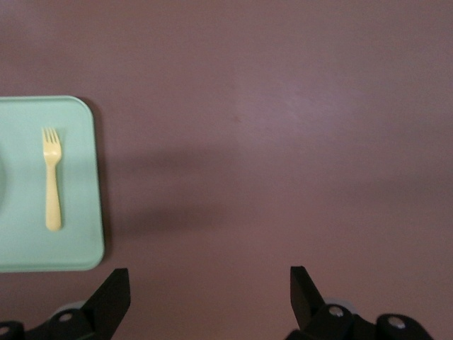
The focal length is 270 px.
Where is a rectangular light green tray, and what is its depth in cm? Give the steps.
Pixel: (30, 248)
Opposite edges: (52, 96), (52, 270)
Size in the image = 270 - 96 = 174 px
Actual size ≈ 27.0 cm
Depth = focal length × actual size / size in the image = 270 × 27.0 / 174 = 41.9 cm
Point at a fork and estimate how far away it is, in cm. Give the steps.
Pixel: (51, 142)
Opposite edges: (51, 128), (55, 230)
Size in the image = √((55 - 51)² + (230 - 128)²) = 102 px
Actual size ≈ 15.7 cm
Depth = focal length × actual size / size in the image = 270 × 15.7 / 102 = 41.6 cm
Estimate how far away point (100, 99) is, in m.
0.402
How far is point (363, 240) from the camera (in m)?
0.430
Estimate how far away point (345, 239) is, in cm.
43.0
